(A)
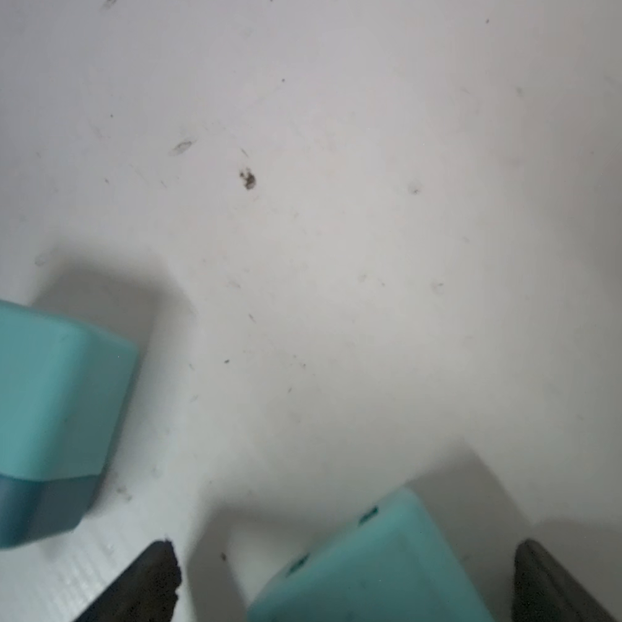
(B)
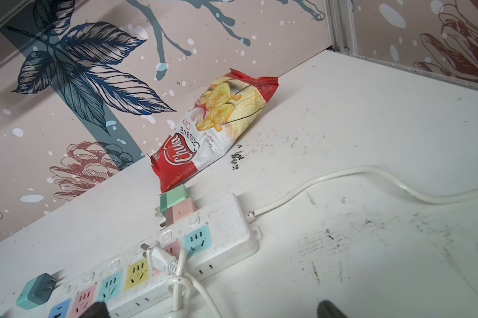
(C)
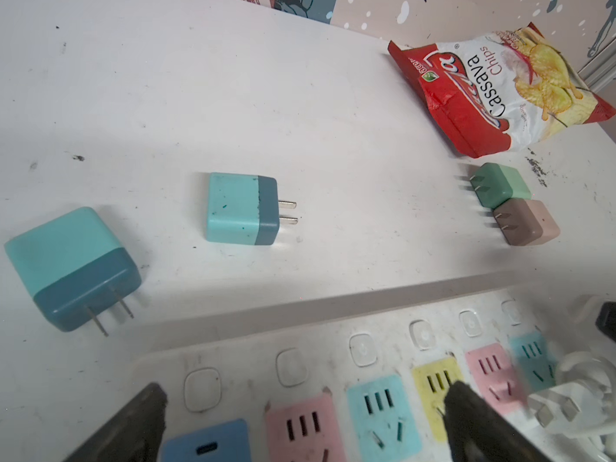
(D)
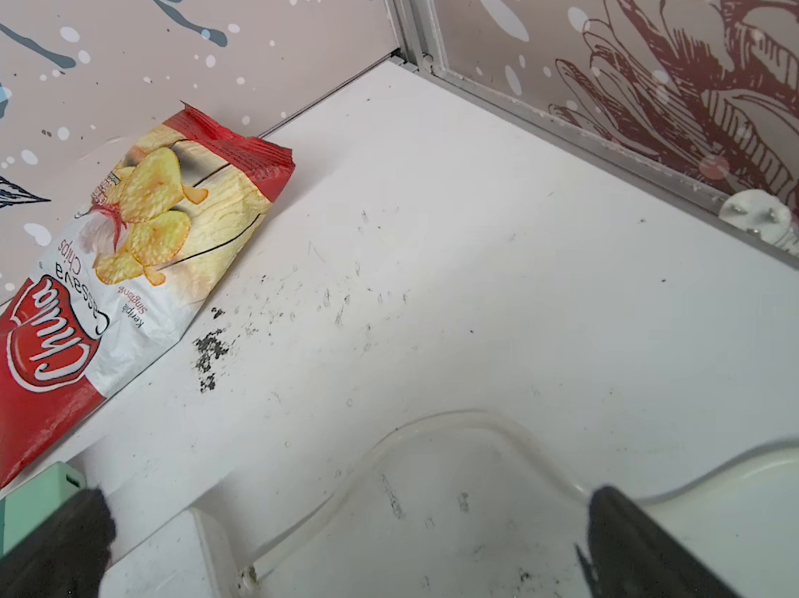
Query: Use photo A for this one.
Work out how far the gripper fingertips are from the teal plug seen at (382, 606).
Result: 2.1cm
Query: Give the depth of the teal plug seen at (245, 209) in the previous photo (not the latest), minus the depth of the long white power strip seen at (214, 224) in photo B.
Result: -8.9cm
